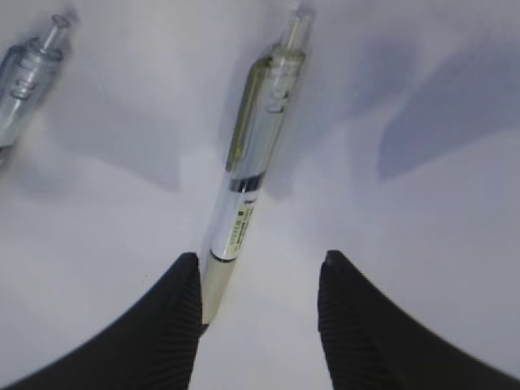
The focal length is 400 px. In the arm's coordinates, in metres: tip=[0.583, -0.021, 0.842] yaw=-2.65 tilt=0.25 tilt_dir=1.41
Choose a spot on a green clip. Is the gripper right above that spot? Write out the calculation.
Green clip: pixel (246, 111)
Going straight down, the gripper lands at: (272, 186)
Gap right in the picture ≈ -0.009 m
Gap up in the picture ≈ 0.031 m
Picture right, in the arm's axes = (cos(yaw), sin(yaw)) = (cos(-2.65), sin(-2.65)) = (-0.882, -0.472)
Picture up, in the arm's axes = (-sin(yaw), cos(yaw)) = (0.472, -0.882)
Move = gap right × picture right + gap up × picture up = -0.009 × (-0.882, -0.472) + 0.031 × (0.472, -0.882) = (0.023, -0.023) m
Goal = tip + move = (0.583, -0.021) + (0.023, -0.023) = (0.606, -0.044) m
Distance to move = √(0.023² + (-0.023)²) = 0.033 m
Lined up (within 0.02 m)? 0.033 ≥ 0.02, so no
